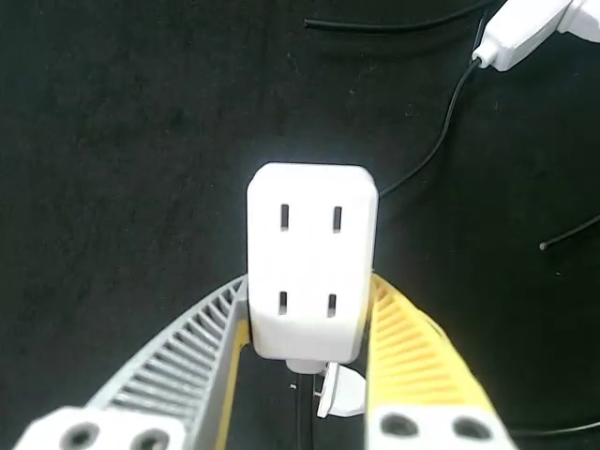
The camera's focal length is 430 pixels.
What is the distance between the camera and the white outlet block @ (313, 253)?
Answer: The camera is 4.2 inches from the white outlet block @ (313, 253).
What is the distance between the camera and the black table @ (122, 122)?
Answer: The camera is 10.2 inches from the black table @ (122, 122).
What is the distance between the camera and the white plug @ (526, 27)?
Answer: The camera is 7.7 inches from the white plug @ (526, 27).
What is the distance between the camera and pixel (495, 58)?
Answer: The camera is 8.2 inches from pixel (495, 58).
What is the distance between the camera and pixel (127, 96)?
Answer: The camera is 10.4 inches from pixel (127, 96).
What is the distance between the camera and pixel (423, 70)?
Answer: The camera is 8.9 inches from pixel (423, 70).
